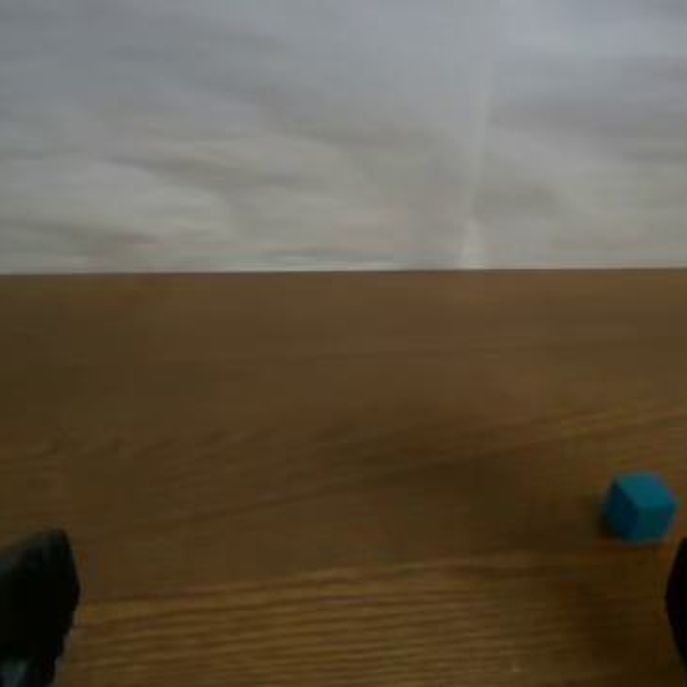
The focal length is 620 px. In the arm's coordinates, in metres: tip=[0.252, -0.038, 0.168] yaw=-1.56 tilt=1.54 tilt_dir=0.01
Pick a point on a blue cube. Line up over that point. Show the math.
Blue cube: pixel (636, 506)
Going straight down, the gripper lands: below the image
Error right in the image: about 0.155 m
Error up in the image: about 0.193 m
Image right, in the arm's axes = (cos(yaw), sin(yaw)) = (cos(-1.56), sin(-1.56)) = (0.011, -1.000)
Image up, in the arm's axes = (-sin(yaw), cos(yaw)) = (1.000, 0.011)
Move = error right * image right + error up * image up = 0.155 * (0.011, -1.000) + 0.193 * (1.000, 0.011) = (0.195, -0.153) m
Target = tip + move = (0.252, -0.038) + (0.195, -0.153) = (0.447, -0.191) m
Length of the move = sqrt(0.195^2 + (-0.153)^2) = 0.248 m
Lined up before the move (within 0.02 m)? 0.248 >= 0.02, so no
